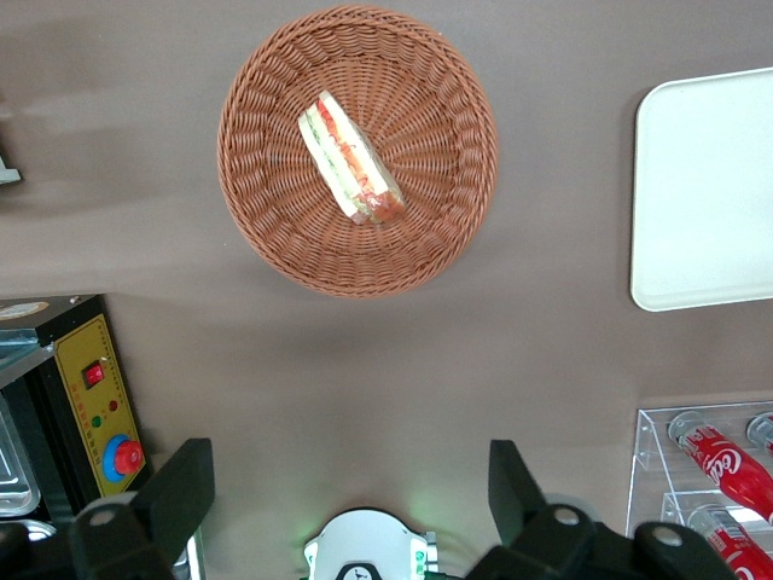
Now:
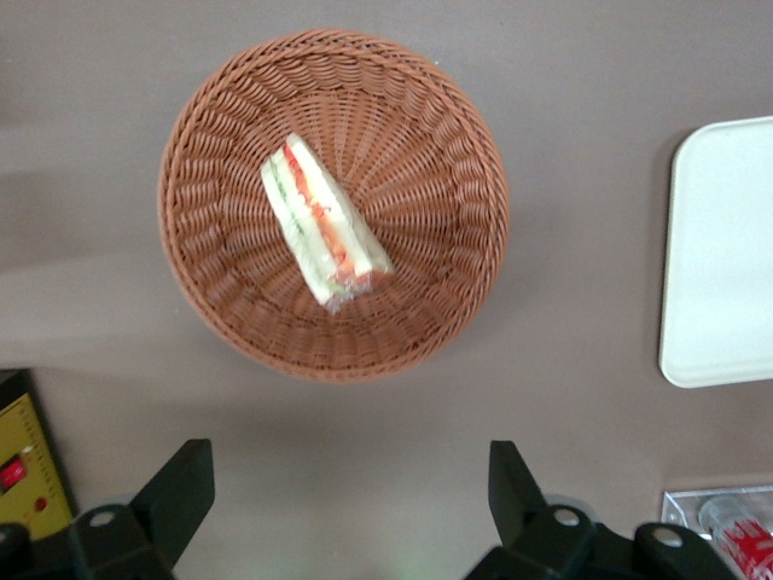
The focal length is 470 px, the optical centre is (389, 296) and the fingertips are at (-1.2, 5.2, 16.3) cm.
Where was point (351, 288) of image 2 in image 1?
[371, 210]
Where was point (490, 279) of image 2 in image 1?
[483, 209]
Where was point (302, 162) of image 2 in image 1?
[332, 111]
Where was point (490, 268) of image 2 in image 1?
[483, 200]
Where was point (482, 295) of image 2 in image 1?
[477, 223]
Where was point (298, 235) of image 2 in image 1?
[330, 167]
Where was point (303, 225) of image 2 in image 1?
[333, 159]
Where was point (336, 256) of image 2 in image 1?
[360, 180]
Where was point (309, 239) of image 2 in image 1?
[338, 169]
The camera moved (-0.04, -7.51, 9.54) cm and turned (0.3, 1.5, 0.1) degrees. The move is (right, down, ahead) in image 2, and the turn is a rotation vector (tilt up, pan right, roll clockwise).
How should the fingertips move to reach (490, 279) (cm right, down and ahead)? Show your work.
Same point in image 1: (483, 209)
Lens distortion: small
Corrected for the turn = (483, 209) rotated by (-0.3, -1.5, -0.1) degrees = (470, 212)
Parallax in y = 212 - 279 = -67 px
Pixels from centre = 212 - 296 = -84 px
Depth = (focal length * move down - pixels from centre * move ahead) / parallax = (470 * (-7.51) - (-84) * 9.54) / (-67) = (-3529.7 - (-801.36)) / (-67) = -2728.34 / (-67) = 40.7 cm
Right of the camera = (x - centre x) * depth / focal length = (490 - 389) * 40.7 / 470 = 8.7 cm
Down from the camera = (y - centre y) * depth / focal length = (279 - 296) * 40.7 / 470 = -1.5 cm
From the fingertips = (right, down, depth) - fingertips = (8.7, -1.5, 40.7) - (-1.2, 5.2, 16.3) = (9.9, -6.7, 24.4) cm
Between the fingers? no
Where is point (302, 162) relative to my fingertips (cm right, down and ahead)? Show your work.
Same point in image 1: (332, 111)
Lens distortion: small
Corrected for the turn = (332, 111) rotated by (-0.3, -1.5, -0.1) degrees = (319, 113)
Parallax in y = 113 - 162 = -49 px
Pixels from centre = 113 - 296 = -183 px
Depth = (focal length * move down - pixels from centre * move ahead) / parallax = (470 * (-7.51) - (-183) * 9.54) / (-49) = (-3529.7 - (-1745.82)) / (-49) = -1783.88 / (-49) = 36.4 cm
Right of the camera = (x - centre x) * depth / focal length = (302 - 389) * 36.4 / 470 = -6.7 cm
Down from the camera = (y - centre y) * depth / focal length = (162 - 296) * 36.4 / 470 = -10.4 cm
From the fingertips = (right, down, depth) - fingertips = (-6.7, -10.4, 36.4) - (-1.2, 5.2, 16.3) = (-5.5, -15.6, 20.1) cm
Between the fingers? no
